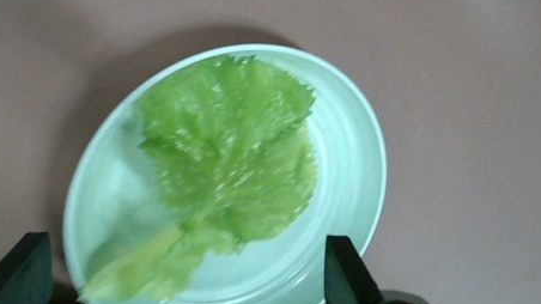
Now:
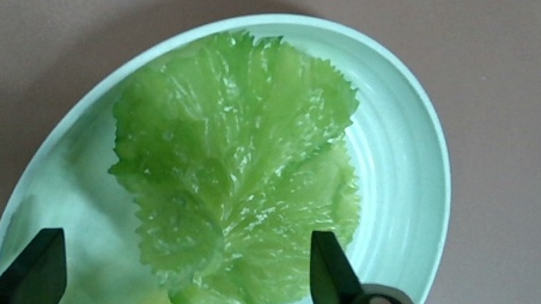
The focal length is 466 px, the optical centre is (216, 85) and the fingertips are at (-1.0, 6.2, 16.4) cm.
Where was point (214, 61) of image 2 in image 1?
[205, 76]
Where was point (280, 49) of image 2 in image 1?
[253, 64]
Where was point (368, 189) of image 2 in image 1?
[326, 160]
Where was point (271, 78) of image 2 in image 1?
[247, 83]
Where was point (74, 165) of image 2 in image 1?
[118, 142]
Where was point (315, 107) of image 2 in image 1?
[276, 103]
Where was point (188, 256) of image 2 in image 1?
[190, 199]
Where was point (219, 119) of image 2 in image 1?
[210, 112]
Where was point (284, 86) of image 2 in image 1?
[255, 90]
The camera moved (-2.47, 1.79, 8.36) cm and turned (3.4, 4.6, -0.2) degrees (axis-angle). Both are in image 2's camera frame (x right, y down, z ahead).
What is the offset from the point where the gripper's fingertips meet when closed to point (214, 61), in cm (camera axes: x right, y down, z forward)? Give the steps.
Same point in image 1: (205, 76)
Lens distortion: small
Corrected for the turn = (205, 76) rotated by (-3.4, -4.6, 0.2) degrees = (167, 104)
Disparity in x = 167 − 214 = -47 px
Pixels from centre = 167 − 216 = -49 px
Depth = (focal length × move right − pixels from centre × move ahead) ÷ disparity = (466 × (-2.47) − (-49) × 8.36) ÷ (-47) = (-1151.02 − (-409.64)) ÷ (-47) = -741.38 ÷ (-47) = 15.8 cm
Right of the camera = (x − centre x) × depth ÷ focal length = (214 − 216) × 15.8 ÷ 466 = -0.1 cm
Down from the camera = (y − centre y) × depth ÷ focal length = (61 − 85) × 15.8 ÷ 466 = -0.8 cm
Offset = (right, down, depth) − fingertips = (-0.1, -0.8, 15.8) − (-1.0, 6.2, 16.4) = (0.9, -7.0, -0.6) cm
Between the fingers? no
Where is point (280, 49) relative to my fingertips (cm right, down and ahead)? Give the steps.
Same point in image 1: (253, 64)
Lens distortion: small
Corrected for the turn = (253, 64) rotated by (-3.4, -4.6, 0.2) degrees = (216, 92)
Disparity in x = 216 − 280 = -64 px
Pixels from centre = 216 − 216 = 0 px
Depth = (focal length × move right − pixels from centre × move ahead) ÷ disparity = (466 × (-2.47) − 0 × 8.36) ÷ (-64) = (-1151.02 − 0) ÷ (-64) = -1151.02 ÷ (-64) = 18.0 cm
Right of the camera = (x − centre x) × depth ÷ focal length = (280 − 216) × 18.0 ÷ 466 = 2.5 cm
Down from the camera = (y − centre y) × depth ÷ focal length = (49 − 85) × 18.0 ÷ 466 = -1.4 cm
Offset = (right, down, depth) − fingertips = (2.5, -1.4, 18.0) − (-1.0, 6.2, 16.4) = (3.5, -7.6, 1.6) cm
Between the fingers? no
